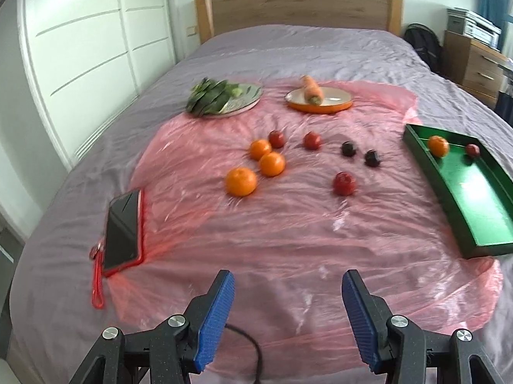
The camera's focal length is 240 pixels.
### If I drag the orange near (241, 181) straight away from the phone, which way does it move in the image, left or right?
Right

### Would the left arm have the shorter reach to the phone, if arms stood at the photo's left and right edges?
Yes

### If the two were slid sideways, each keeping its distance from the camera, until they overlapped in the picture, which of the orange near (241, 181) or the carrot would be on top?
The orange

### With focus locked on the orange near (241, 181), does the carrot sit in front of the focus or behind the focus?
Behind the focus

